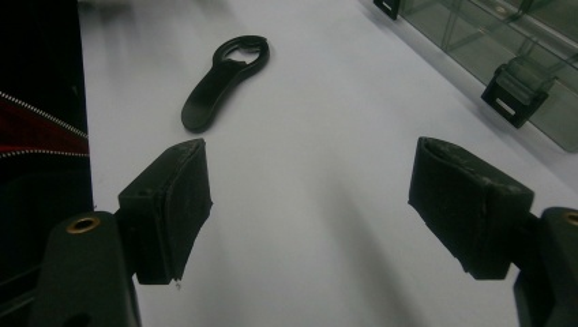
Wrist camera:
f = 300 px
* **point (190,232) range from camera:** 0.082 meters
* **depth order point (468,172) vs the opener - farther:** The opener
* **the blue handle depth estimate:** No blue handle visible
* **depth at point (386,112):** 0.185 meters
